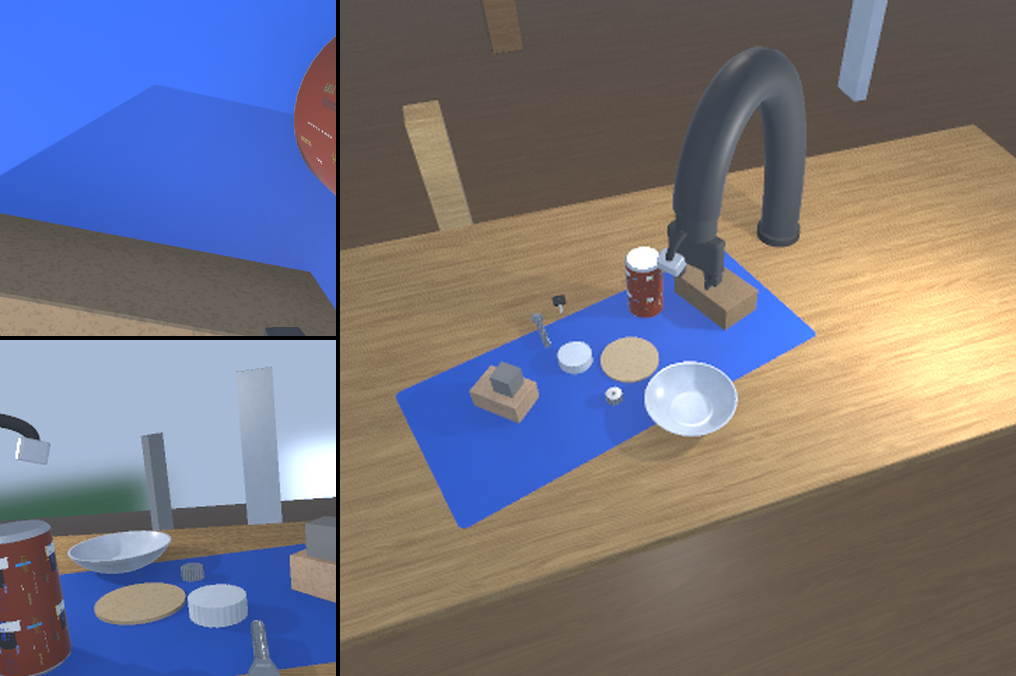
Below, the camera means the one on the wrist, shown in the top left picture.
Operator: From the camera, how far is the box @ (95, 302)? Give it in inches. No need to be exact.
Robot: approx. 5 in
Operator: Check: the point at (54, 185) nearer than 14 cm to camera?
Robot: no
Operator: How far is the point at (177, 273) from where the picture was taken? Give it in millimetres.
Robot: approx. 166 mm
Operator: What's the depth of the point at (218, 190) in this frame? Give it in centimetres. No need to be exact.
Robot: approx. 18 cm
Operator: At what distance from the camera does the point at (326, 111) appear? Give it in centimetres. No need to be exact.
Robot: approx. 14 cm
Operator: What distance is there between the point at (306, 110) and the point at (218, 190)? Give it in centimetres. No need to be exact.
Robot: approx. 4 cm
